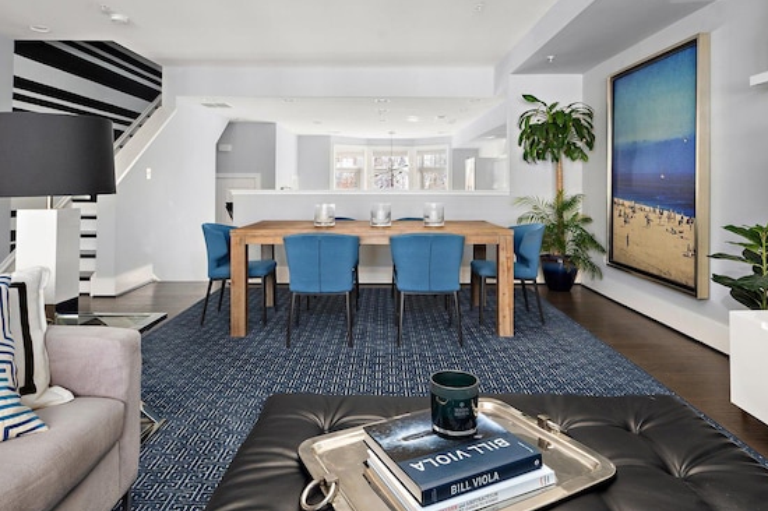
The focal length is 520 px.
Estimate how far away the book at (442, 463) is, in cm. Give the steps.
Edges: (364, 427), (542, 465)
Real span ≈ 35.3 cm
Span in pixels = √((542 - 364)² + (465 - 427)²) = 182 px
Depth = focal length · real span / span in pixels = 520 · 35.3 / 182 = 100.9 cm
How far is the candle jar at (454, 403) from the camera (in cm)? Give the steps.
Edges: (454, 369), (454, 437)
Real span ≈ 14.5 cm
Span in pixels = 437 - 369 = 68 px
Depth = focal length · real span / span in pixels = 520 · 14.5 / 68 = 110.9 cm
